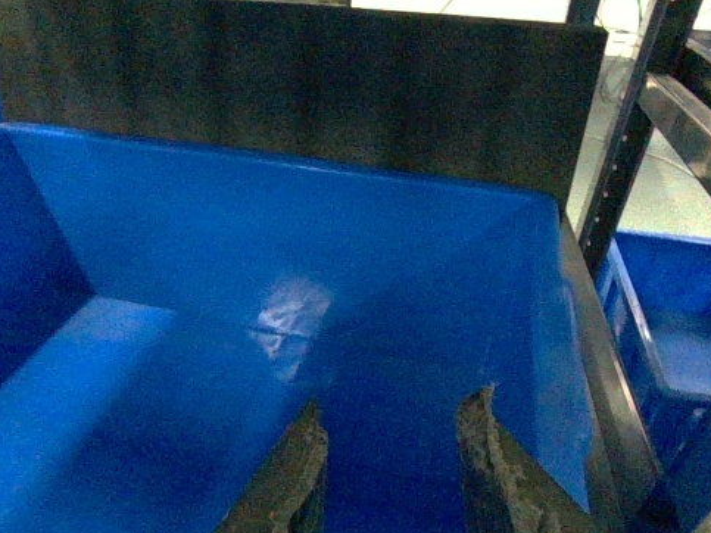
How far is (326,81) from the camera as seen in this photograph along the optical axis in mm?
429

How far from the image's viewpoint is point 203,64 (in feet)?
1.460

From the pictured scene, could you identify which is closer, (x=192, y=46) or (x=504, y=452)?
(x=504, y=452)

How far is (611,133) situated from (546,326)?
63.4 centimetres

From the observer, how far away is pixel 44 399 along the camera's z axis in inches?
18.00

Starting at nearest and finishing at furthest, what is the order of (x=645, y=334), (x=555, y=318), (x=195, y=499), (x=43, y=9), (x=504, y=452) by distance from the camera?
(x=504, y=452)
(x=555, y=318)
(x=195, y=499)
(x=43, y=9)
(x=645, y=334)

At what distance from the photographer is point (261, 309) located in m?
0.522

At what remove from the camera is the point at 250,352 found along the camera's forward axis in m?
0.507

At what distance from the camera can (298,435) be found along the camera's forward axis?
0.088m

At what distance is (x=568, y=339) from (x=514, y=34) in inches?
8.33

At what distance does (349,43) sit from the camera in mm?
414

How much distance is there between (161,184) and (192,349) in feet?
0.465

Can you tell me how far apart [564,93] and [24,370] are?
46.3 cm

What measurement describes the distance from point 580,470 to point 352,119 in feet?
0.969

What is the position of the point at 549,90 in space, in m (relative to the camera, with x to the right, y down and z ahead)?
(0.127, -0.115, 0.399)

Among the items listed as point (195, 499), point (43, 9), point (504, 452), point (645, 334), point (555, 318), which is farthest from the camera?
point (645, 334)

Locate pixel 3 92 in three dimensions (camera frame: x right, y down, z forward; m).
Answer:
(-0.298, -0.148, 0.501)

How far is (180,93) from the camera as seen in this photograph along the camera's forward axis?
18.13 inches

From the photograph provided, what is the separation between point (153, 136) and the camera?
18.99 inches

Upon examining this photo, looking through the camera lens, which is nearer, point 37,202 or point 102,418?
point 102,418

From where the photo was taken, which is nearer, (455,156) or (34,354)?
(455,156)

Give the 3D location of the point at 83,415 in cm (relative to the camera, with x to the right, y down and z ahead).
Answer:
(-20.8, 11.4, 44.7)

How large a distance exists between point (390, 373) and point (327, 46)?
256 mm
